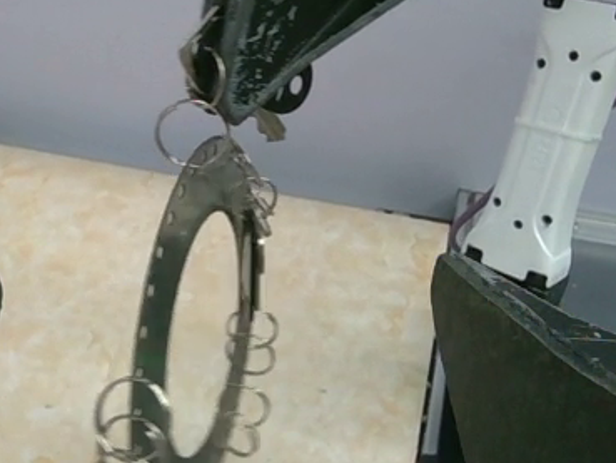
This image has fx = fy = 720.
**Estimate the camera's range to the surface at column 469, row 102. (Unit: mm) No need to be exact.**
828

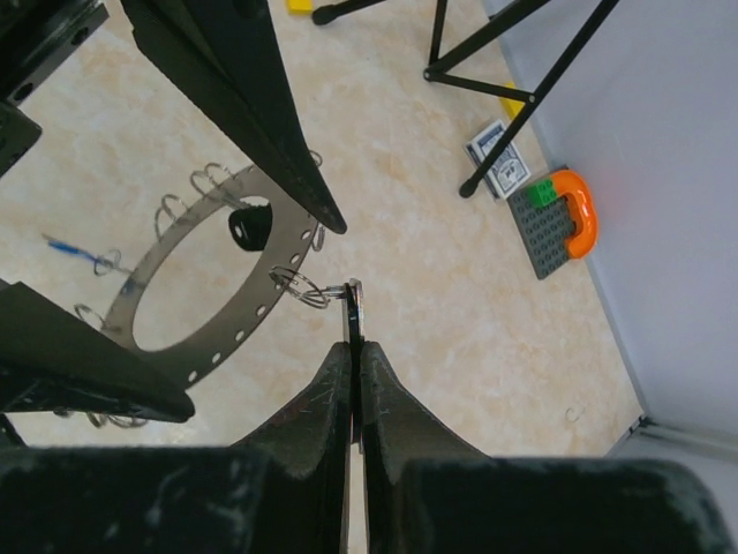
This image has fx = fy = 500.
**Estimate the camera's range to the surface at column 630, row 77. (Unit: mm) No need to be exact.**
618

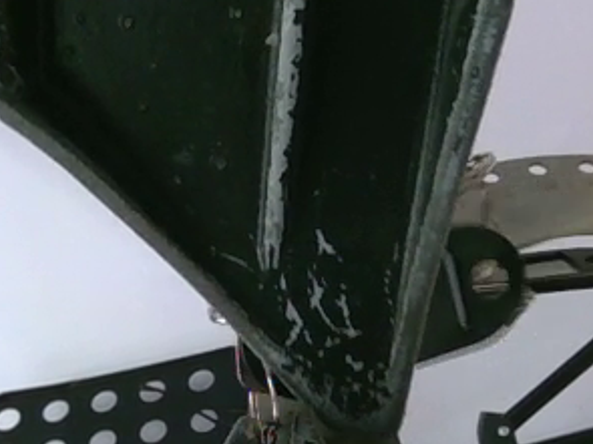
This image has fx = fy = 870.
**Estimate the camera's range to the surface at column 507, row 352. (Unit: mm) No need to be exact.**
731

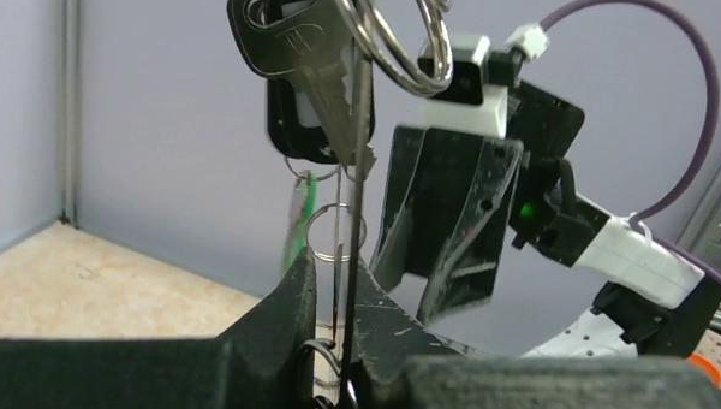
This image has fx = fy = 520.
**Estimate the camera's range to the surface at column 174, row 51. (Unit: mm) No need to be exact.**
829

